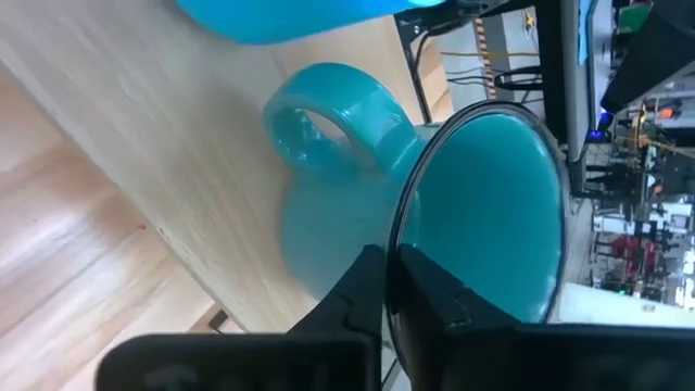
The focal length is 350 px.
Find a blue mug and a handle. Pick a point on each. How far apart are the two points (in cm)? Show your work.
Blue mug: at (485, 216), depth ≈ 16.7 cm
Handle: at (331, 90), depth ≈ 11.9 cm
Offset across the image ≈ 8.4 cm
Depth offset = 16.7 - 11.9 = 4.8 cm
Straight-line distance = √(offset across the image² + depth offset²) = √(8.4² + 4.8²) = 9.7 cm
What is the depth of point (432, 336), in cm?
6.4
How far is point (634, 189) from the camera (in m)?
3.777
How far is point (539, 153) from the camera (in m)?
0.149
